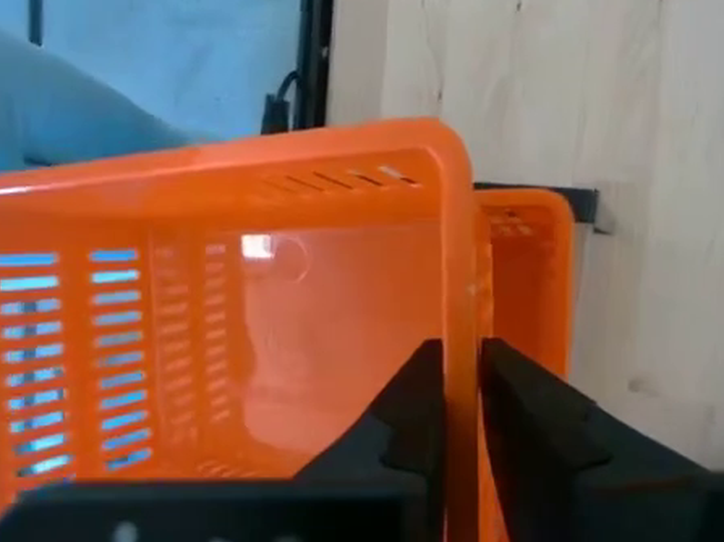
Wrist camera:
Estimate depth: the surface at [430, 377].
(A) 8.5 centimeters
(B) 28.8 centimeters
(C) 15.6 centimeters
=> A
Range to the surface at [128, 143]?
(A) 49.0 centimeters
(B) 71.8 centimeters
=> B
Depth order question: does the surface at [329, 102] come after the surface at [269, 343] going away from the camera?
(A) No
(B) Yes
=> B
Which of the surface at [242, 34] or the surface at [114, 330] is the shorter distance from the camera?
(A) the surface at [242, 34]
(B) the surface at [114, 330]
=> B
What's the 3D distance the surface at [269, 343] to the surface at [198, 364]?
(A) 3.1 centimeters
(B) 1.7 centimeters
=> A
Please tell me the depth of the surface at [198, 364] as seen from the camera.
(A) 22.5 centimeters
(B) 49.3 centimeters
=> A
